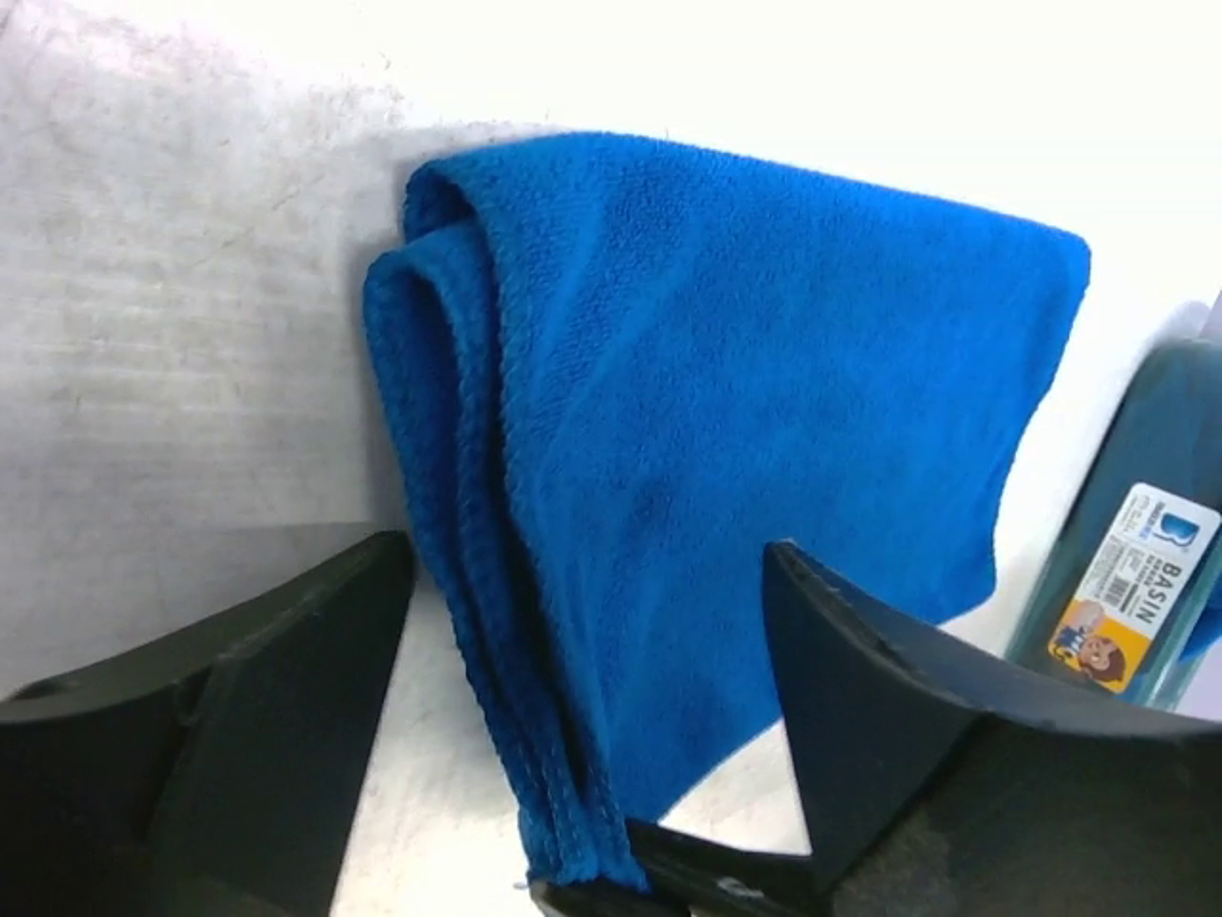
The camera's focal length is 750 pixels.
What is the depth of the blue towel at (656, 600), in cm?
15.4
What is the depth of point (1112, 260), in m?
0.367
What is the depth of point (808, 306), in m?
0.185
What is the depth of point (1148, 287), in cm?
42.4
